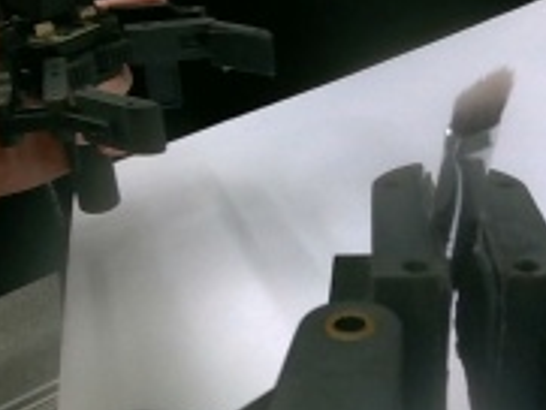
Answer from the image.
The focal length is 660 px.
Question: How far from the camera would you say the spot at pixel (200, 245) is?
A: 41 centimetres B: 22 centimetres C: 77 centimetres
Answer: A

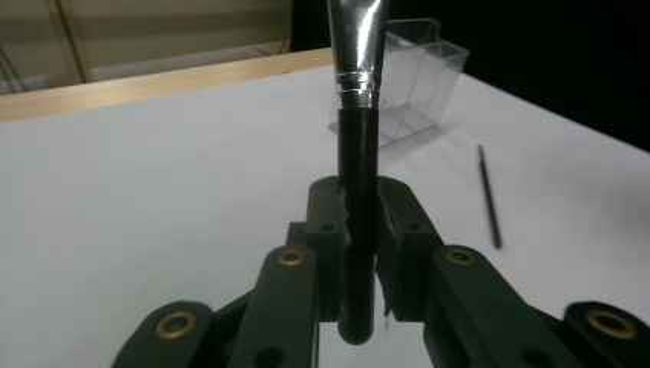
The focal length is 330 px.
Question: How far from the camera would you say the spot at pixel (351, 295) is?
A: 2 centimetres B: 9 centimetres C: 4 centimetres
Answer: B

